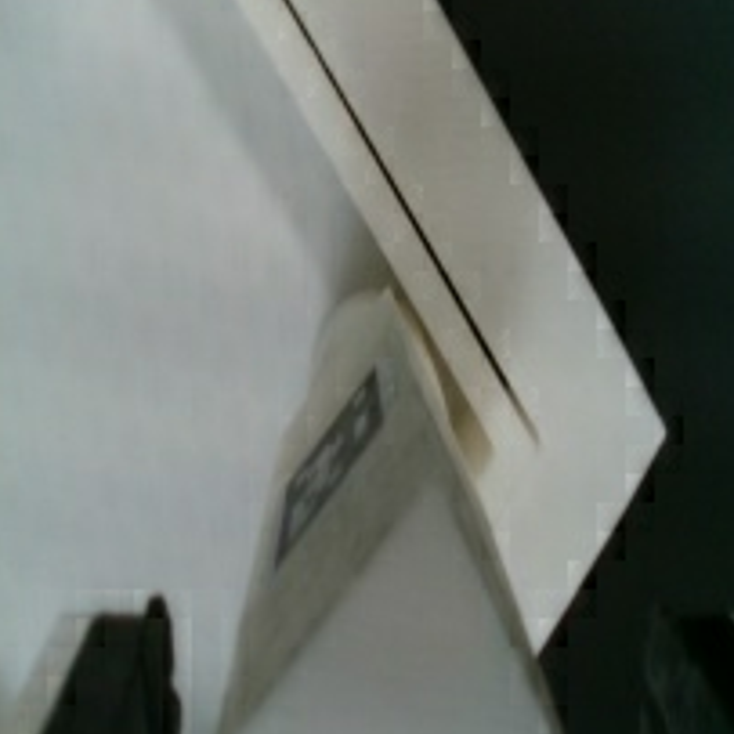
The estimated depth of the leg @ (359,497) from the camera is 3 in.
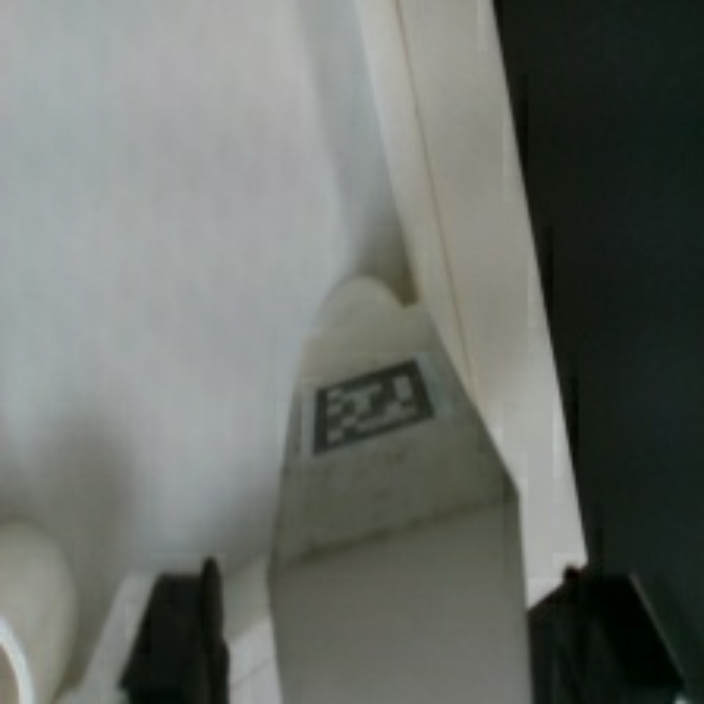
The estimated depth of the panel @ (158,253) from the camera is 6 in.
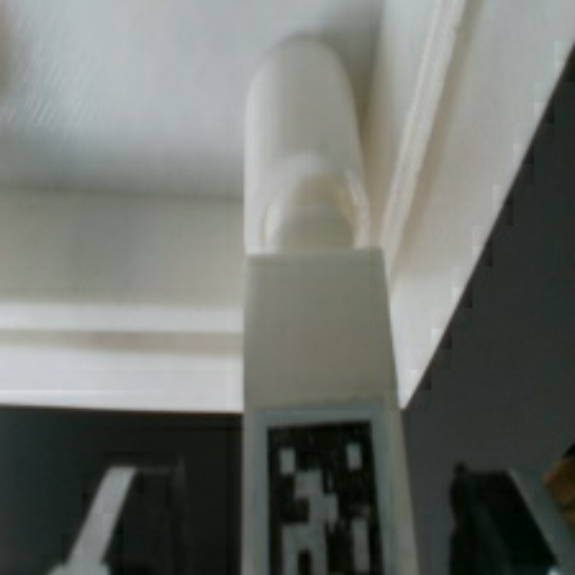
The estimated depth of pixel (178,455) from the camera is 9 in.
